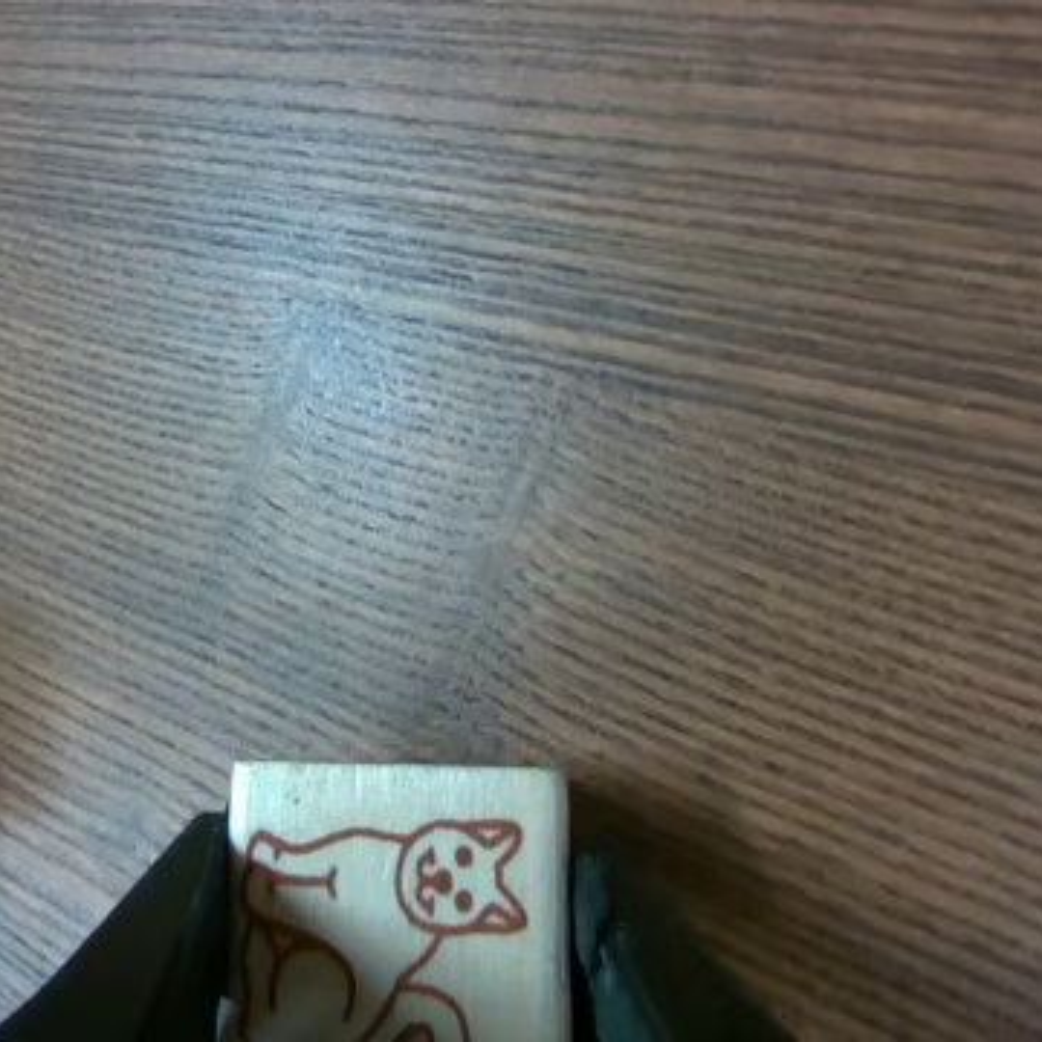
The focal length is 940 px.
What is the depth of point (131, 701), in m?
0.134
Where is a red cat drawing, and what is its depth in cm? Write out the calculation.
Position in the image: (369, 895)
Edge pixels: (244, 930), (519, 930)
Apparent span = 519 − 244 = 275 px
Physical span ≈ 2.5 cm
Depth = focal length × physical span / apparent span = 940 × 2.5 / 275 = 8.5 cm
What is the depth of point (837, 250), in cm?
10.2
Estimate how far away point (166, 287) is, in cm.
13.7
